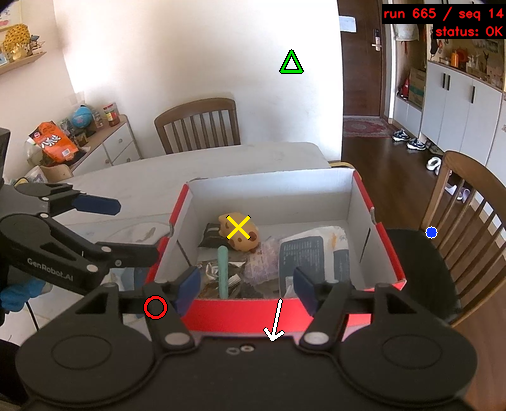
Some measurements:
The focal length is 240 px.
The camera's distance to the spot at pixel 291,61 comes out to 1.003 meters.
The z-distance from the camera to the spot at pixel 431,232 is 0.693 meters.
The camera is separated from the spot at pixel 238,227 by 0.336 meters.
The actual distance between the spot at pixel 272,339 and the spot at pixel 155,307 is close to 0.040 meters.
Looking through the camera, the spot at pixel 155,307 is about 0.071 meters away.
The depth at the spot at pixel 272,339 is 0.059 meters.
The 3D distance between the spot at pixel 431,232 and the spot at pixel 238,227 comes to 0.791 meters.
